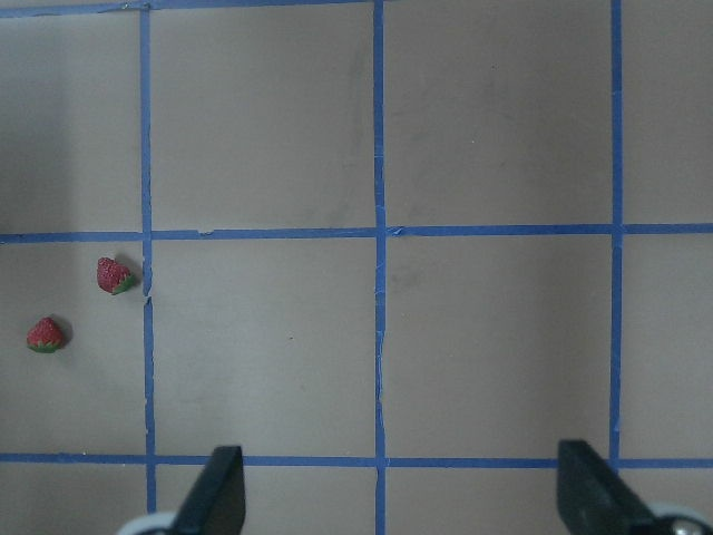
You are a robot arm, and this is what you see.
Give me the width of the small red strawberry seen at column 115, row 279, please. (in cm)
3.6 cm or so.
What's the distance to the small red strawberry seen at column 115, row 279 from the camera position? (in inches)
Roughly 20.3 in from the viewpoint.
